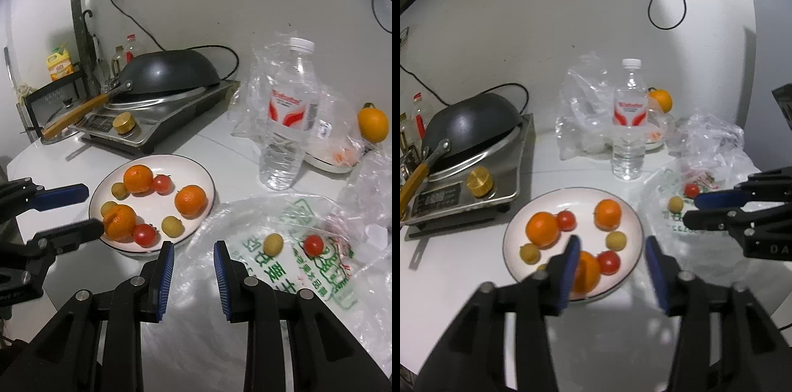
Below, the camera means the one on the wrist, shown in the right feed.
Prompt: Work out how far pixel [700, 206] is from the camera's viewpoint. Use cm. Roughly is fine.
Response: 17 centimetres from the camera.

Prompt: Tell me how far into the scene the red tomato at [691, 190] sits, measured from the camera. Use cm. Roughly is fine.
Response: 30 centimetres, roughly.

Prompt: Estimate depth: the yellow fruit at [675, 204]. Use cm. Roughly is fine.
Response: 27 centimetres or so.

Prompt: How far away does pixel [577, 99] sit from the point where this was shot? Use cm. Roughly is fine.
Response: About 36 centimetres.

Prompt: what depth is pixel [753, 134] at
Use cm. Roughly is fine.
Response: About 48 centimetres.

